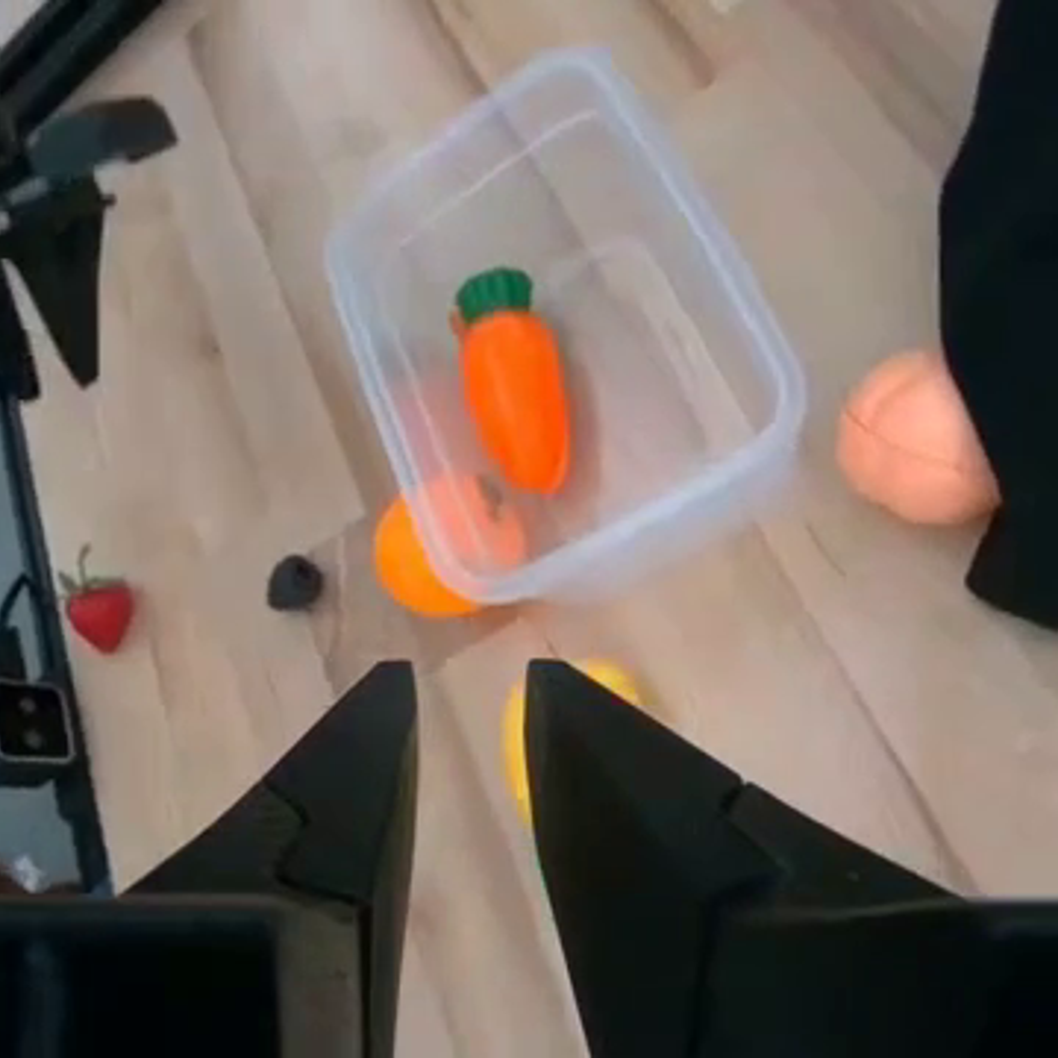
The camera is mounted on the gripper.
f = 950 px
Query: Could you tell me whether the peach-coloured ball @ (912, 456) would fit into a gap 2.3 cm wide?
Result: nope
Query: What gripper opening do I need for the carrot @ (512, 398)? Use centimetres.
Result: Somewhere near 3.7 cm.
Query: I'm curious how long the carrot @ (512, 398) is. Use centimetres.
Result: Around 8.8 cm, longest side.
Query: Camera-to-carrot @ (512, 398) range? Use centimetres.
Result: 36.0 cm from the camera.
